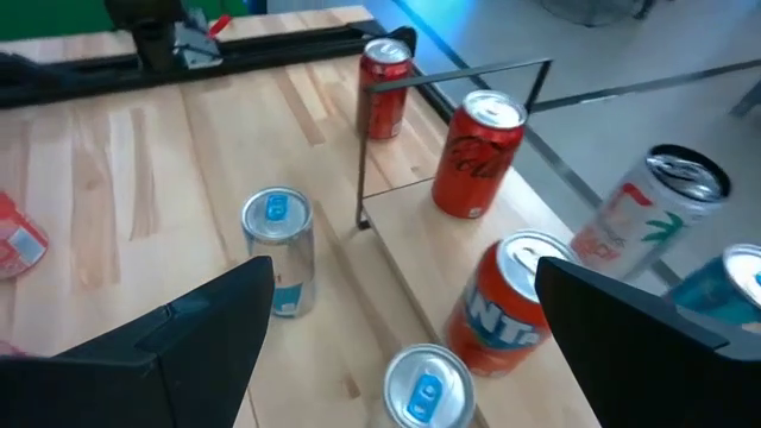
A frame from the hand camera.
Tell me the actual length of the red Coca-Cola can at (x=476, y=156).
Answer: approximately 127 mm
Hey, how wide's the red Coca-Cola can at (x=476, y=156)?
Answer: approximately 61 mm
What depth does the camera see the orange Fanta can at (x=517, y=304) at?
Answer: approximately 227 mm
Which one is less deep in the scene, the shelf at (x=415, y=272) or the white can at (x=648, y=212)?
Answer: the white can
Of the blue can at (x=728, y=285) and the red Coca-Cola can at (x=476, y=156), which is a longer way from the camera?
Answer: the red Coca-Cola can
